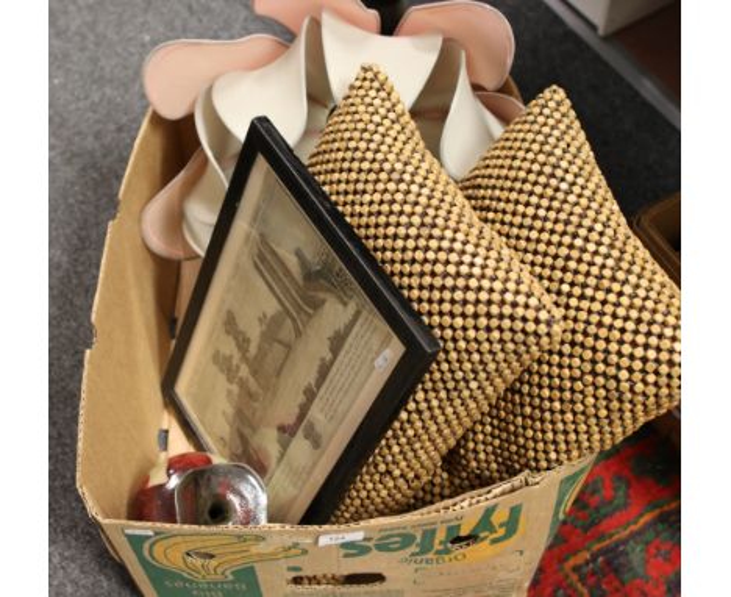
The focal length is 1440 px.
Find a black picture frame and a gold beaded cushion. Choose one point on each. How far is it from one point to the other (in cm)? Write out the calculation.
Black picture frame: pixel (363, 280), depth ≈ 124.4 cm
Gold beaded cushion: pixel (431, 282), depth ≈ 123.3 cm
Difference in the image plane ≈ 5.9 cm
Depth difference = 124.4 − 123.3 = 1.1 cm
Total distance = √(difference in the image plane² + depth difference²) = √(5.9² + 1.1²) = 6.0 cm
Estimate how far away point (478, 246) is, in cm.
123.3
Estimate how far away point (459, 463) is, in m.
1.330
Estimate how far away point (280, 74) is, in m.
1.512
